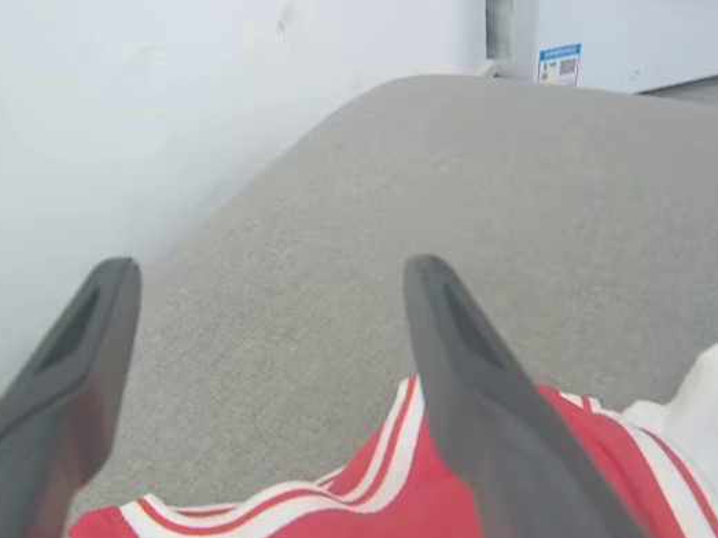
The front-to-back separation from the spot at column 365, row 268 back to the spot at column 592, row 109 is 13 centimetres.
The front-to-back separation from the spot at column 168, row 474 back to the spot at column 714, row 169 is 16 centimetres.
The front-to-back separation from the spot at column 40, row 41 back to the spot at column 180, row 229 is 18 centimetres.
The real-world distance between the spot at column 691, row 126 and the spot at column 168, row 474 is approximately 45 centimetres.
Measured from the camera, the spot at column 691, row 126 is 53 centimetres away.
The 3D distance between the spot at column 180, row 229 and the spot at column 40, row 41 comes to 24 centimetres.
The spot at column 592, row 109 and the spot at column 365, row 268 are 27 centimetres apart.
